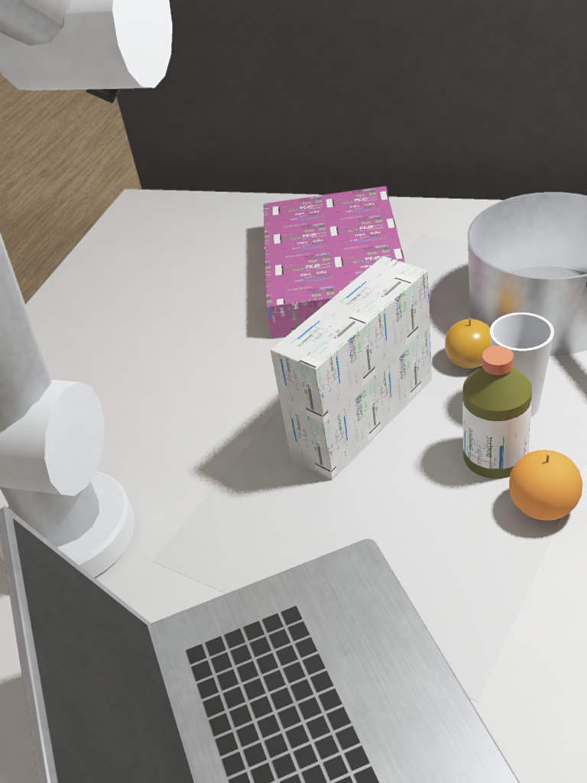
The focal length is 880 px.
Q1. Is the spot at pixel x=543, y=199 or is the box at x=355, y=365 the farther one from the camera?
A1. The spot at pixel x=543, y=199.

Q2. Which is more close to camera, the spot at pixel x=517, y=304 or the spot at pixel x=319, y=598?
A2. The spot at pixel x=319, y=598.

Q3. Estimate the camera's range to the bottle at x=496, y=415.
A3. Around 87.6 cm.

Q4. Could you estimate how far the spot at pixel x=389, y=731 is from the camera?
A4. Around 72.7 cm.

